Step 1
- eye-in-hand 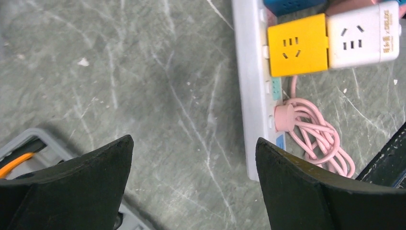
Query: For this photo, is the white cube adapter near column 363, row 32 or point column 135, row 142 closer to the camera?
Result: white cube adapter near column 363, row 32
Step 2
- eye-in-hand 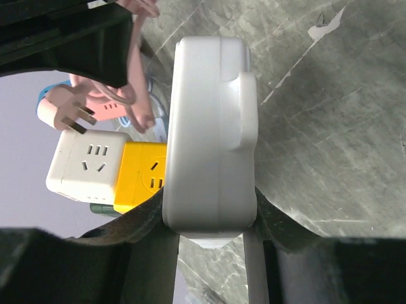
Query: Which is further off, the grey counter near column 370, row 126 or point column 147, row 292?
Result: grey counter near column 370, row 126
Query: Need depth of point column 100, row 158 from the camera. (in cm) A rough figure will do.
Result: 23
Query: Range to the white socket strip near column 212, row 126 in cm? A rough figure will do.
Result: 9
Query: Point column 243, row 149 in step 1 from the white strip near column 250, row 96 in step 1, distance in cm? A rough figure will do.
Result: 10
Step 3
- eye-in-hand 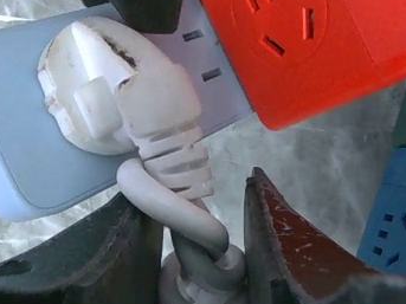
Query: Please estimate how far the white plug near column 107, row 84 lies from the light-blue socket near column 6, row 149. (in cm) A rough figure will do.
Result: 3
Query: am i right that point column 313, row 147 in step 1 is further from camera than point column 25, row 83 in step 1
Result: yes
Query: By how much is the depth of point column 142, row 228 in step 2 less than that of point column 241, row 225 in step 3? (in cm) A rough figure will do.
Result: 19
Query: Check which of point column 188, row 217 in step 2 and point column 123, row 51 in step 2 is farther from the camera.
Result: point column 123, row 51 in step 2
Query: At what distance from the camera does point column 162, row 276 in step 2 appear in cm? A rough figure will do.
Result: 9
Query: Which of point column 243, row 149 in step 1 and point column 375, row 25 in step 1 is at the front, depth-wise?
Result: point column 375, row 25 in step 1
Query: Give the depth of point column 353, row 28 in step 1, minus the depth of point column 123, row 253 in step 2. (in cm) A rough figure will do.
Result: 15
